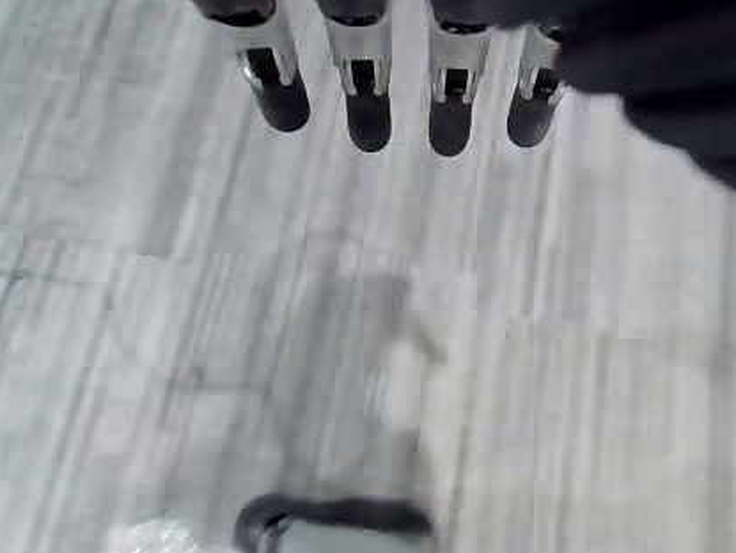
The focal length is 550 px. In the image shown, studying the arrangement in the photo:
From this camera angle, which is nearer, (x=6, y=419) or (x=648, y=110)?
(x=648, y=110)

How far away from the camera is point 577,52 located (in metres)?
0.082

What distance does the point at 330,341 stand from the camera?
2.048 feet

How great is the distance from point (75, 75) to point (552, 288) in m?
0.631

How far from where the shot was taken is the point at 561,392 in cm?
60.6

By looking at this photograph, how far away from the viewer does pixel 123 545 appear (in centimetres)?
58.2

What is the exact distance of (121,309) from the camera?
63.8cm

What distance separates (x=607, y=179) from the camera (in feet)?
2.190

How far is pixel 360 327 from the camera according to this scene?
2.059 ft

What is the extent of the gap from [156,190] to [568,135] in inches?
19.86

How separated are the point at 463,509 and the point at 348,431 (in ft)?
0.476

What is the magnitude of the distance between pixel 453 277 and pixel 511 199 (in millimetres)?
125

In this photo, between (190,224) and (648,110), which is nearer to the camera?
(648,110)

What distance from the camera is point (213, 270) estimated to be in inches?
25.46

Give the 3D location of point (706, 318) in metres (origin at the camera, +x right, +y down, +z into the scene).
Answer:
(0.403, 0.051, 0.624)

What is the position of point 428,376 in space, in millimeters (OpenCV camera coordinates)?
(67, 111, 613)

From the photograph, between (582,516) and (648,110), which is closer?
(648,110)

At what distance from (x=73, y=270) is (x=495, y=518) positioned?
1.733ft

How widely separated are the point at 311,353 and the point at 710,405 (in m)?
0.457

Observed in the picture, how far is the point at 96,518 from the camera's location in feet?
1.932

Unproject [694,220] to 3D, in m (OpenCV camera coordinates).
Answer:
(0.408, -0.069, 0.652)
